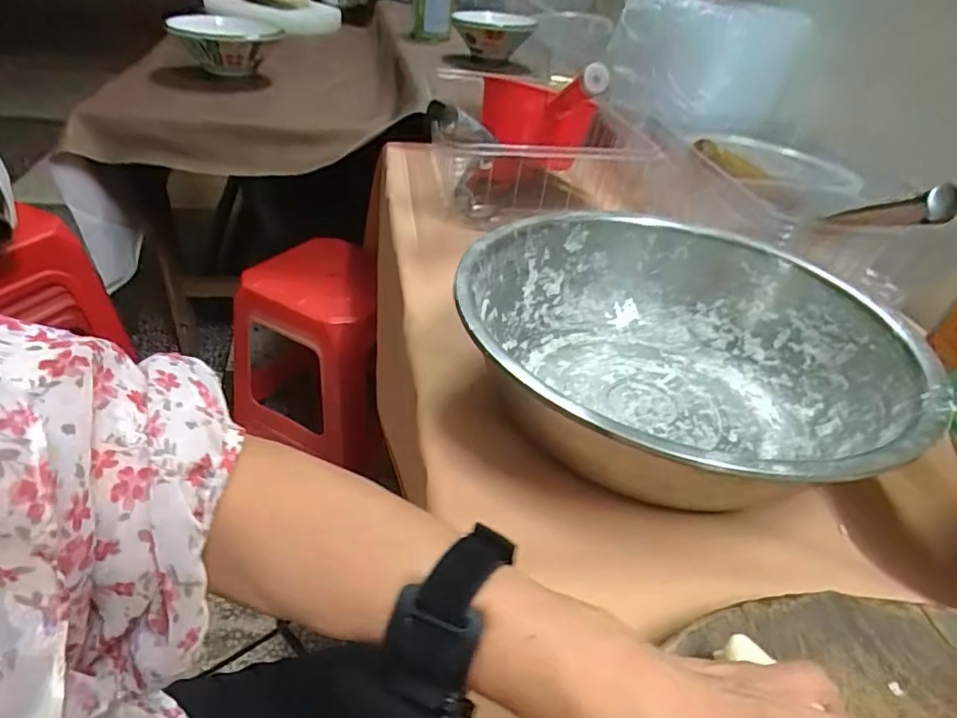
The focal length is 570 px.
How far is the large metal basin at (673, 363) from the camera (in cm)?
46.0
